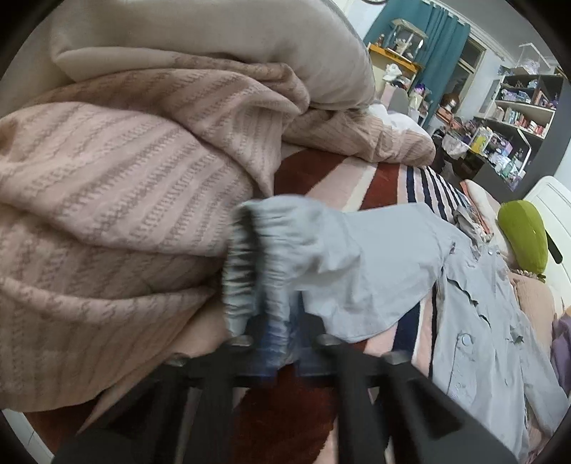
Tell me how far into the scene the surface at (424, 280) sits, measured from the camera. I need it in mm.

244mm

Is the pink duvet at (107, 200) nearer the camera than the elastic cuff at (250, 257), or is it the reverse?

the pink duvet

what is distance between the elastic cuff at (250, 257) and the pink duvet at (107, 200)
I need it in mm.

74mm

